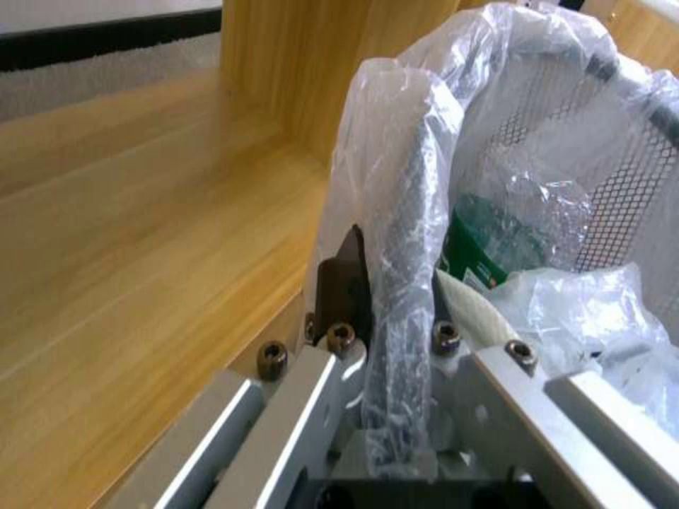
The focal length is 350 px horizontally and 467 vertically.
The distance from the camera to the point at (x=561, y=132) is 16 cm.
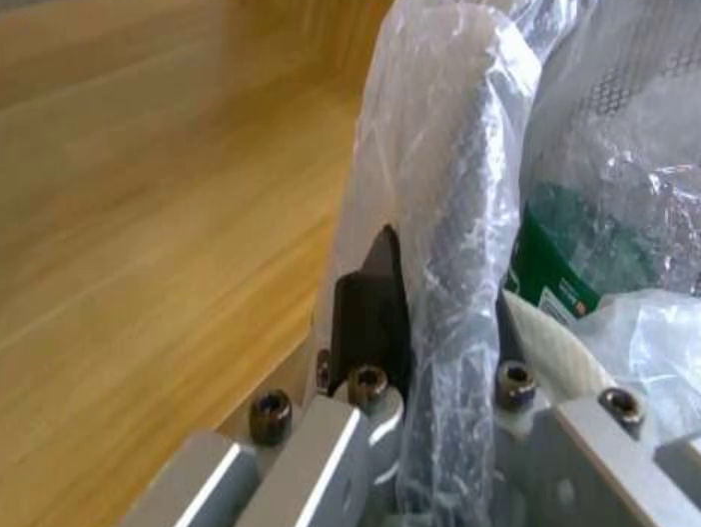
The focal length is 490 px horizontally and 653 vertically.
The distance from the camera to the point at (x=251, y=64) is 57 cm.
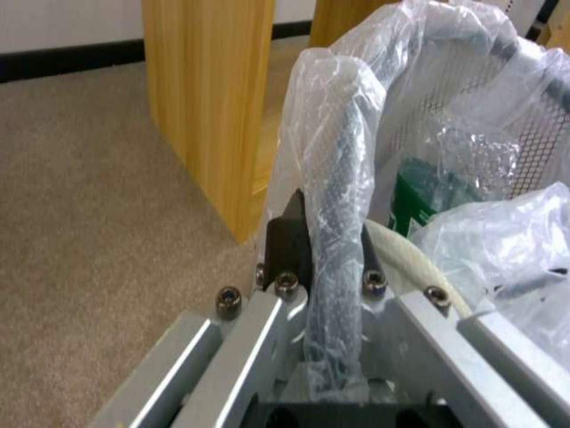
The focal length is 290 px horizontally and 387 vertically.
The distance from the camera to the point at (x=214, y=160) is 54 cm.
